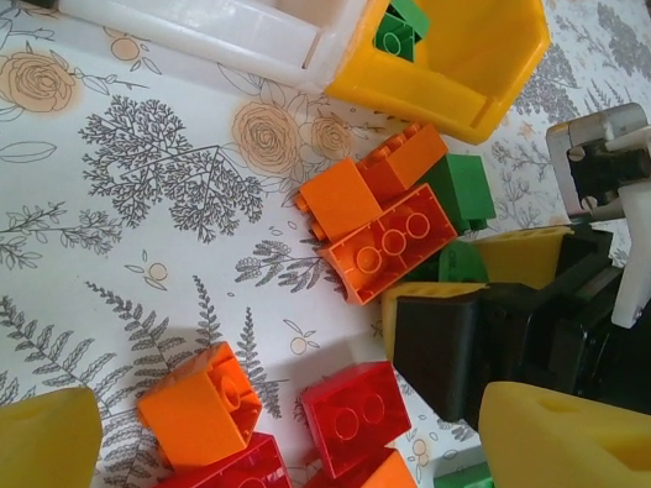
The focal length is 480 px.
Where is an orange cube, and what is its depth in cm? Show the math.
Position in the image: (200, 405)
Opposite edges: (157, 440), (249, 384)
Span in pixels = √((249 − 157)² + (440 − 384)²) = 108 px
True span ≈ 4.1 cm
Depth = focal length × true span / span in pixels = 480 × 4.1 / 108 = 18.2 cm
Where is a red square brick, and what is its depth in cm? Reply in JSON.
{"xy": [355, 415], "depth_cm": 20.3}
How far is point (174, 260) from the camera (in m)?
0.203
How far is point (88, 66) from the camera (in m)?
0.205
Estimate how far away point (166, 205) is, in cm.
20.7
